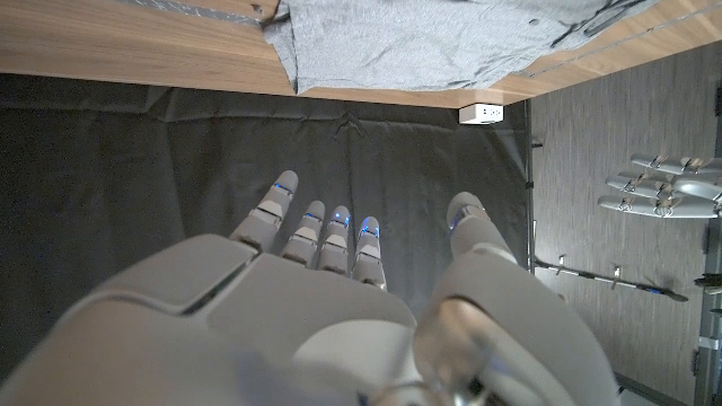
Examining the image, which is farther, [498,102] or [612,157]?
[612,157]

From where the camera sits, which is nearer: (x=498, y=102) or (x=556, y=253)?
(x=498, y=102)

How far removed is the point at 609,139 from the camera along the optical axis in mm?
1555

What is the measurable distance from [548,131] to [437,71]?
178.6 cm

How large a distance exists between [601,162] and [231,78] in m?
2.12

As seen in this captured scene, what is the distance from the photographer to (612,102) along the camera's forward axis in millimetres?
1527

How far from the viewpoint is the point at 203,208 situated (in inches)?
20.88

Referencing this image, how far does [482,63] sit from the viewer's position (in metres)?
0.47

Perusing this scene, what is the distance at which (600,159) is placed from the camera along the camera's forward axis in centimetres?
159.9

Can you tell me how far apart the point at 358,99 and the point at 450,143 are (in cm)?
36.0

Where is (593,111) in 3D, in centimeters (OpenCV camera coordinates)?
(151.5, -57.8, 159.4)

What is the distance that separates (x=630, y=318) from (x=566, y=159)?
39.13 inches

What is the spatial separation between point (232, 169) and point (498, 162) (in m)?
0.90

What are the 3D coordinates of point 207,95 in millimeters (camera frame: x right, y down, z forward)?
(-310, -219, 519)

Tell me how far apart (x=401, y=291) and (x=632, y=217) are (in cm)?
171.4

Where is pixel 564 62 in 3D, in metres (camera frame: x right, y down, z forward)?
(0.445, -0.289, 0.534)

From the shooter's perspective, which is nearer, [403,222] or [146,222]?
[146,222]

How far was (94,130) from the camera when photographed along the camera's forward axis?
1.486 ft

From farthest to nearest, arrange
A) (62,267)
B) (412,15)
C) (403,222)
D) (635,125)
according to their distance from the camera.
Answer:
(635,125), (403,222), (62,267), (412,15)

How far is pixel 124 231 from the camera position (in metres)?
0.48

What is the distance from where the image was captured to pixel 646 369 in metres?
1.53

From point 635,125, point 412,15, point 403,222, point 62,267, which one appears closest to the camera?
point 412,15

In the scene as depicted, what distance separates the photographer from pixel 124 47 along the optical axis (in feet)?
1.15
